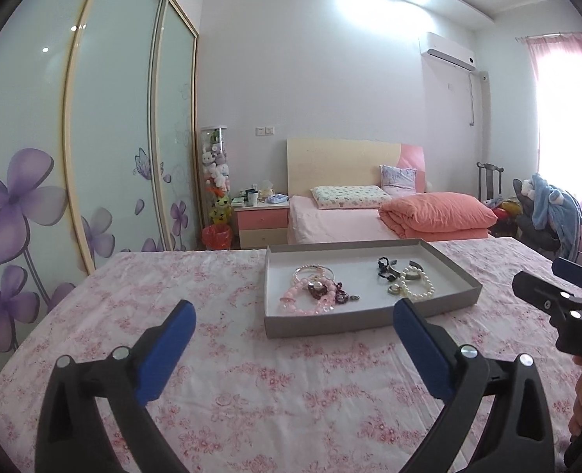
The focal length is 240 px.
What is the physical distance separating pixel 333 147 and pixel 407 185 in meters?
0.839

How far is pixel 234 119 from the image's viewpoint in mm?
2057

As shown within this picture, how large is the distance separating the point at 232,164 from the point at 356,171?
1.200 m

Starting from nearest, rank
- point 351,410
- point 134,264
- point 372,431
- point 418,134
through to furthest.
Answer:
point 372,431 → point 351,410 → point 134,264 → point 418,134

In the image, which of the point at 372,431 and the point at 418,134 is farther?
the point at 418,134

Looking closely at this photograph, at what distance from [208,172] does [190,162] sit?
0.218 meters

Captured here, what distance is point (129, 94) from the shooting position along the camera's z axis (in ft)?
3.081

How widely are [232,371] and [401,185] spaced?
2.349m

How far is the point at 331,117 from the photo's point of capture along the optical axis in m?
2.115

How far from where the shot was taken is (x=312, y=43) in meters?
1.821

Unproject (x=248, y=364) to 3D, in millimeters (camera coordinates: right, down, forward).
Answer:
(-47, 138, 231)

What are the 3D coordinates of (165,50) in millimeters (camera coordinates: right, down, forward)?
(-917, -1336, 1158)

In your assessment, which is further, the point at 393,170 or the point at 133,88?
the point at 393,170

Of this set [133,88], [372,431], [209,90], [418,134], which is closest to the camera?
[372,431]

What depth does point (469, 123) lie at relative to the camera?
2.170 metres

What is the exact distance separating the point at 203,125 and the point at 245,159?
1.821ft

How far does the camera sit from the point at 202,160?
1977 millimetres

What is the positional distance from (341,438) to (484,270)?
436 millimetres

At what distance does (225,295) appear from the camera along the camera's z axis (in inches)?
14.06

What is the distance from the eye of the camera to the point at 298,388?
20.1cm

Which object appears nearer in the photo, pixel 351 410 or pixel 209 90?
pixel 351 410

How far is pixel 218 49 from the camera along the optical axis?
1770 mm

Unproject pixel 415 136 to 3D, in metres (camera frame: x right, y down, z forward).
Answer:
(1.362, -1.099, 2.210)
